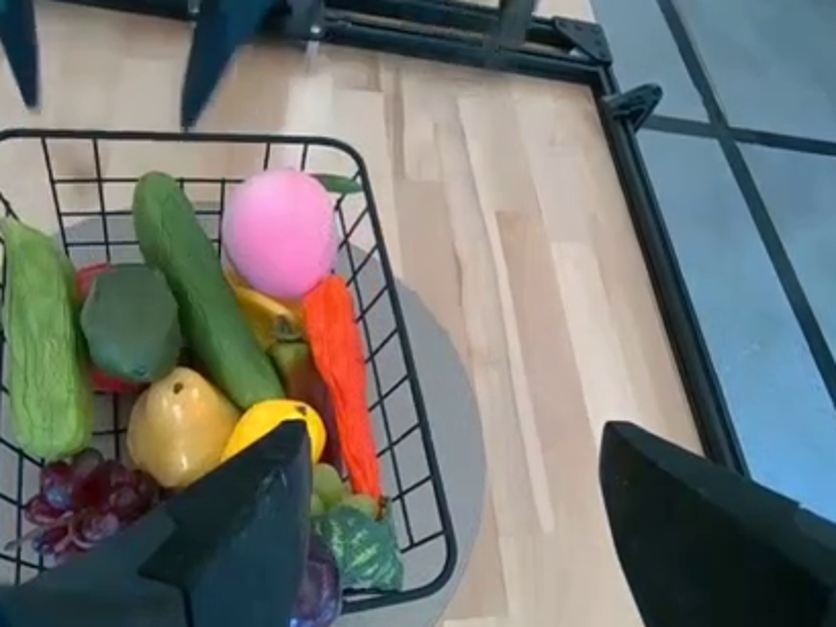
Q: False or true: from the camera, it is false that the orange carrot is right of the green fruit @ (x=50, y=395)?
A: false
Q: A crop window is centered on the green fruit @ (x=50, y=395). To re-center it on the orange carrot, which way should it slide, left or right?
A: right
